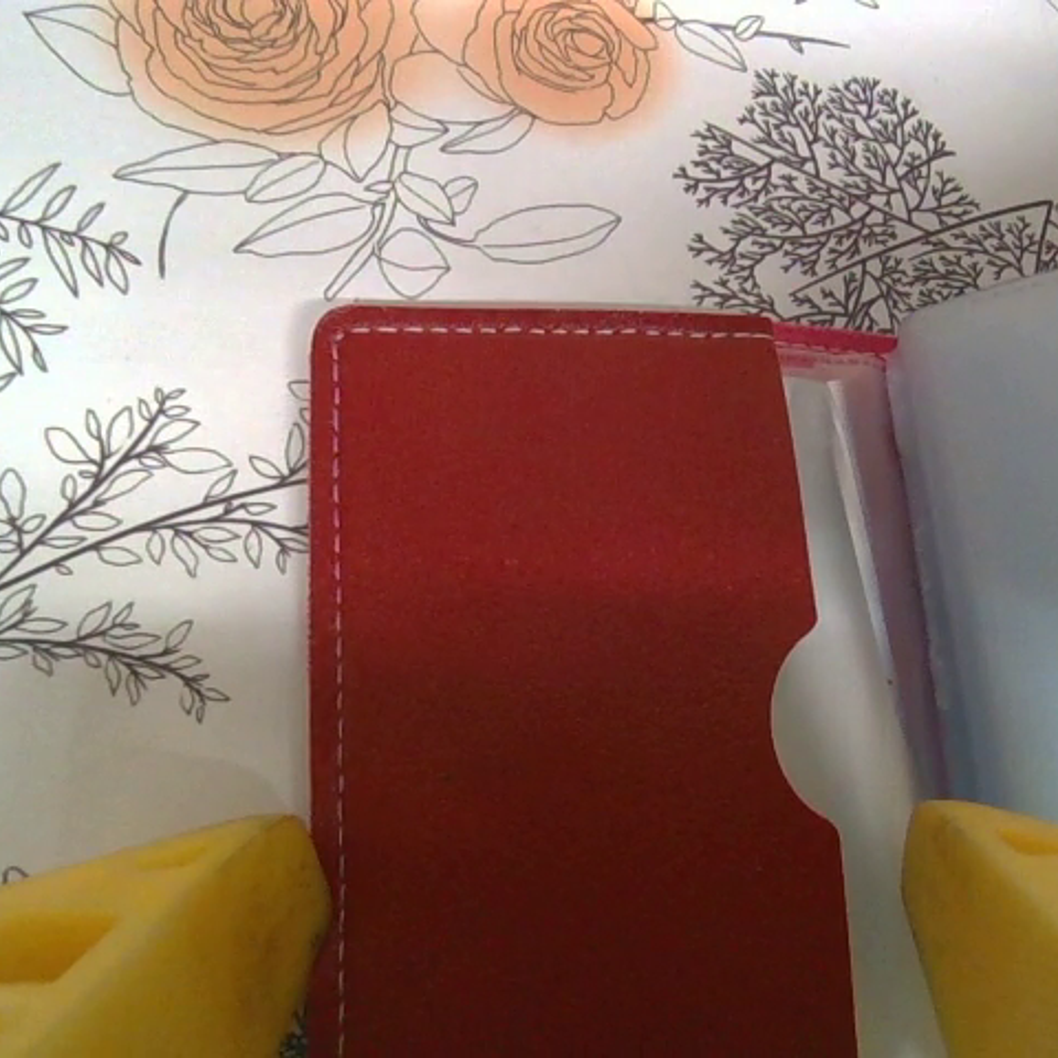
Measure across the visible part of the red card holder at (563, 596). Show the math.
Real size: about 5.1 cm
Edge pixels: (311, 682), (772, 682)
Size in the image = 772 - 311 = 461 px
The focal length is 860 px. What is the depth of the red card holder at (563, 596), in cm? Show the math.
Distance from the camera = focal length * real size / size in the image = 860 * 5.1 / 461 = 9.5 cm
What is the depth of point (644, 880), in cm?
9.0
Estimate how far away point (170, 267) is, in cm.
10.5
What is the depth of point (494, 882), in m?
0.088
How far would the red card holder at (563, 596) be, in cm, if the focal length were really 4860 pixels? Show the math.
Distance from the camera = focal length * real size / size in the image = 4860 * 5.1 / 461 = 53.8 cm
